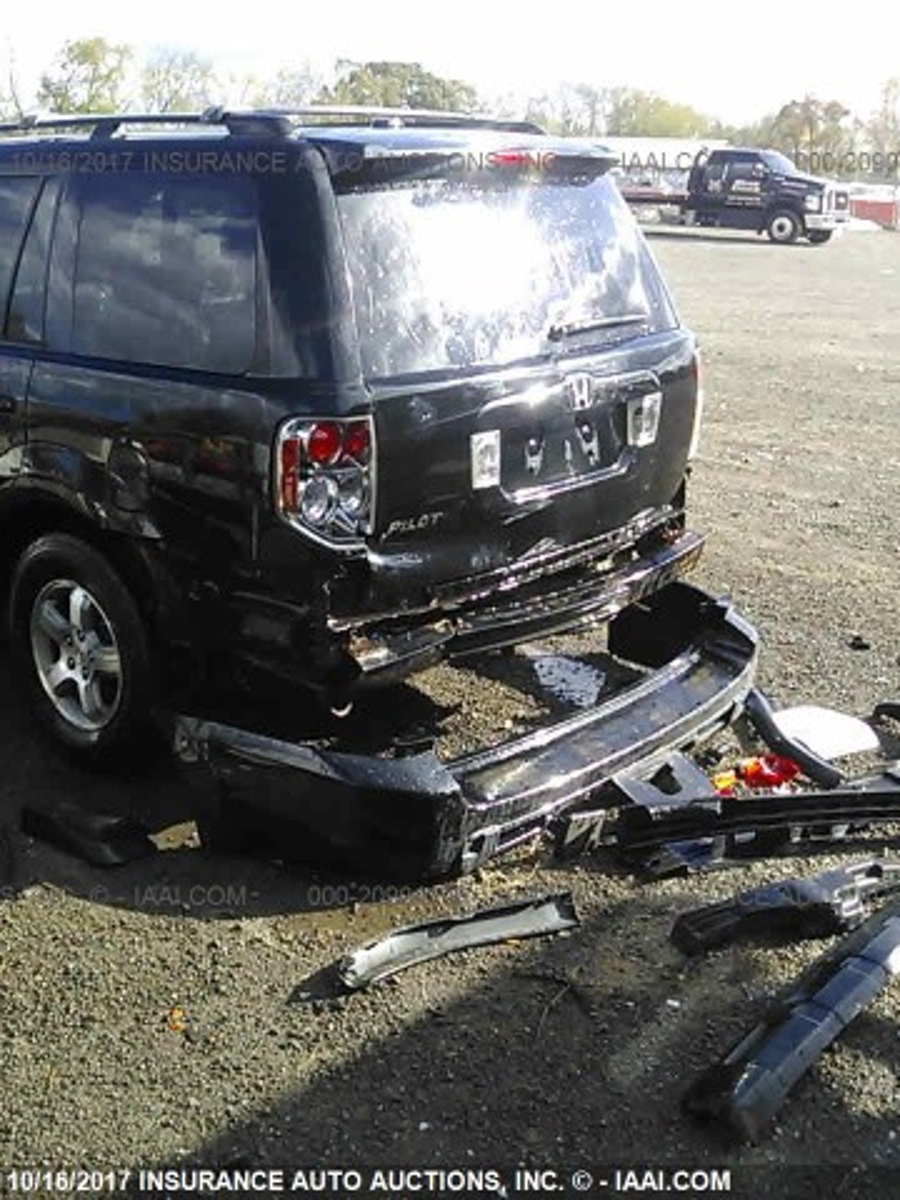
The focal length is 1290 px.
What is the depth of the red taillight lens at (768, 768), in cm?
449.6
